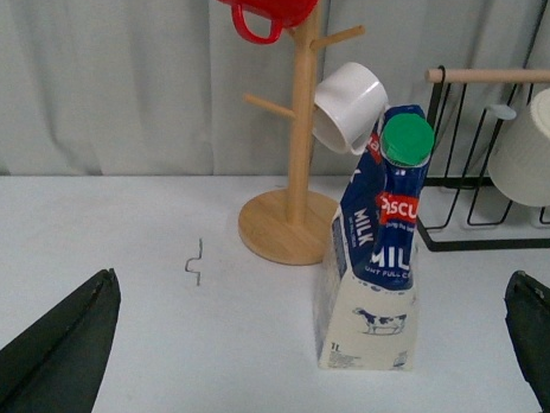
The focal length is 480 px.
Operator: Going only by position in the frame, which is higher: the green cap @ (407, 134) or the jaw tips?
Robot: the green cap @ (407, 134)
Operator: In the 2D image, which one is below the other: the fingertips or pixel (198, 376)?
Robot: pixel (198, 376)
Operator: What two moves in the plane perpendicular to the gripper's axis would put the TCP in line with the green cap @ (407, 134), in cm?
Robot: 7.7 cm right, 4.9 cm down
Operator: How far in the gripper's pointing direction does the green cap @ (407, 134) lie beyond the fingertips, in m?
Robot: 0.174 m
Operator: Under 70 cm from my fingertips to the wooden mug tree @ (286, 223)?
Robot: yes
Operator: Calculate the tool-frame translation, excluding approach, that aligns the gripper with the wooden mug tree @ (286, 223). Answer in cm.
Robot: 2.0 cm right, 23.5 cm down
